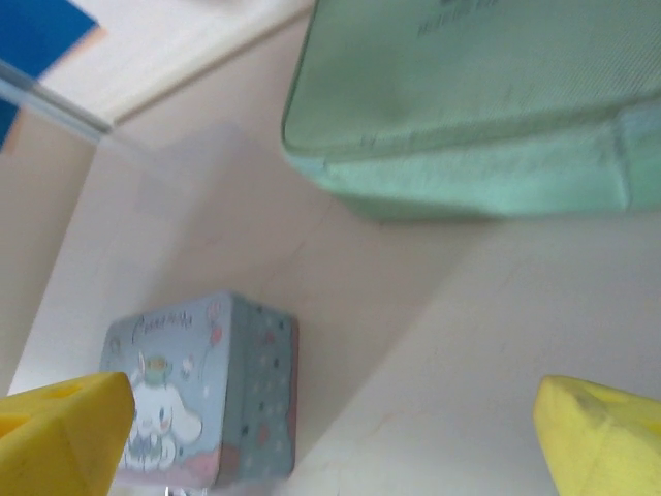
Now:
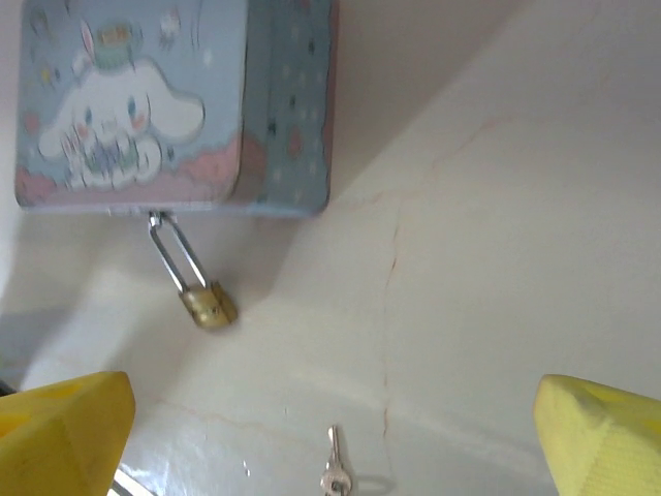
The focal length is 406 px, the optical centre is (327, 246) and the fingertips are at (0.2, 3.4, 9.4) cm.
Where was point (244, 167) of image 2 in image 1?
[222, 468]
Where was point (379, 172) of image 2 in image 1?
[326, 445]
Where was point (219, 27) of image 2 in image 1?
[213, 373]
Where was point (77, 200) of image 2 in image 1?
[121, 475]
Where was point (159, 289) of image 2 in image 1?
out of view
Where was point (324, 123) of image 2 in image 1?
[288, 409]
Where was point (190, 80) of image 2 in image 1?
[196, 403]
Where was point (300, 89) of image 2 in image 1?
[267, 395]
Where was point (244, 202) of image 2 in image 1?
[226, 485]
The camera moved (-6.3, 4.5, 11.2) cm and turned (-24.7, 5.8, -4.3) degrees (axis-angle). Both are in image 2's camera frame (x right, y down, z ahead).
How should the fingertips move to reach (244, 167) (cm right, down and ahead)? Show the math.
Same point in image 1: (222, 468)
Lens distortion: small
Without the rotation = (222, 468) rotated by (24.7, -5.8, 4.3) degrees = (183, 269)
Parallax in y = 269 - 167 = 102 px
Pixels from centre = 269 - 246 = 23 px
Depth = (focal length × move down - pixels from centre × move ahead) / parallax = (406 × 4.5 - 23 × 11.2) / 102 = (1827 - 257.6) / 102 = 1569.4 / 102 = 15.4 cm
Right of the camera = (x - centre x) × depth / focal length = (244 - 327) × 15.4 / 406 = -3.1 cm
Down from the camera = (y - centre y) × depth / focal length = (167 - 246) × 15.4 / 406 = -3.0 cm
Offset = (right, down, depth) - fingertips = (-3.1, -3.0, 15.4) - (0.2, 3.4, 9.4) = (-3.3, -6.4, 6.0) cm
Between the fingers? no
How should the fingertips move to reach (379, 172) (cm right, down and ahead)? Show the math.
Same point in image 1: (326, 445)
Lens distortion: small
Without the rotation = (326, 445) rotated by (24.7, -5.8, 4.3) degrees = (279, 255)
Parallax in x = 279 - 379 = -100 px
Pixels from centre = 279 - 327 = -48 px
Depth = (focal length × move right - pixels from centre × move ahead) / parallax = (406 × (-6.3) - (-48) × 11.2) / (-100) = (-2557.8 - (-537.6)) / (-100) = -2020.2 / (-100) = 20.2 cm
Right of the camera = (x - centre x) × depth / focal length = (379 - 327) × 20.2 / 406 = 2.6 cm
Down from the camera = (y - centre y) × depth / focal length = (172 - 246) × 20.2 / 406 = -3.7 cm
Offset = (right, down, depth) - fingertips = (2.6, -3.7, 20.2) - (0.2, 3.4, 9.4) = (2.4, -7.1, 10.8) cm
Between the fingers? no
